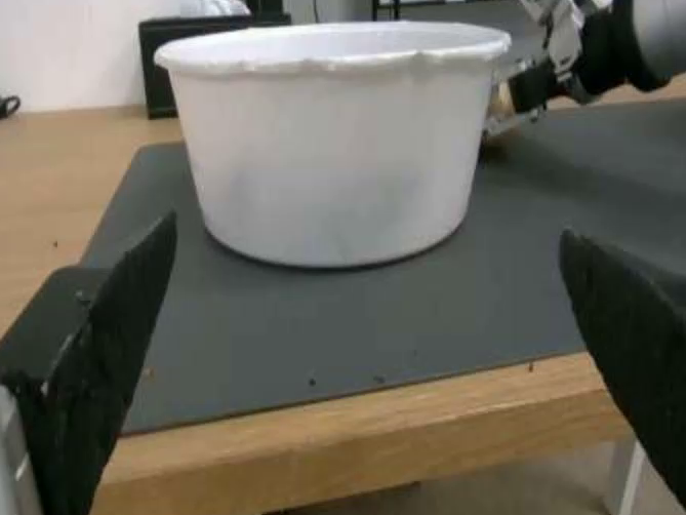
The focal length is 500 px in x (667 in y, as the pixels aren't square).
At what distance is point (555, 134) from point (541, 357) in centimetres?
35.1

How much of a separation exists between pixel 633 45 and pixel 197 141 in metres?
0.301

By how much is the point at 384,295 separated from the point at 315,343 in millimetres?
50

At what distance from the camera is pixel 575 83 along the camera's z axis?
39.6 cm

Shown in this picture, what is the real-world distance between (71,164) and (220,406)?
386 mm

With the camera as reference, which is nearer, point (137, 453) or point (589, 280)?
point (589, 280)

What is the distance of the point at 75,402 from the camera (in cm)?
8.0

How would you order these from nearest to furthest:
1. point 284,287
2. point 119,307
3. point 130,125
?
point 119,307
point 284,287
point 130,125

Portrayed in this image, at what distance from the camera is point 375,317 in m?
0.250

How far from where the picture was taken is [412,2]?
276.6cm

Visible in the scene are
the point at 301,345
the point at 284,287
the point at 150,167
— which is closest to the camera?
the point at 301,345

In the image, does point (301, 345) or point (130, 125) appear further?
point (130, 125)

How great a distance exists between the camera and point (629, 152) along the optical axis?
0.468 metres

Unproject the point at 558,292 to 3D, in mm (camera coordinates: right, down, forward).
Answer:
(114, 14, 266)

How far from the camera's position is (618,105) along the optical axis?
0.636 m

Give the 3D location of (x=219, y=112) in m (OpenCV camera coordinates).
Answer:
(-0.065, -0.057, 0.258)

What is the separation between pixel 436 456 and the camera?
0.667 ft

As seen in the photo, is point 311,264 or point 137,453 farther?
point 311,264

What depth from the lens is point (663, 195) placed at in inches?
14.91

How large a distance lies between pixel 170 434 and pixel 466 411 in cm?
11.7

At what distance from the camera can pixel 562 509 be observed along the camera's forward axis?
1.188 metres

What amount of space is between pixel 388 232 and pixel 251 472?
131 millimetres

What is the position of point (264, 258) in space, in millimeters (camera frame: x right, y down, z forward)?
(-46, 0, 289)
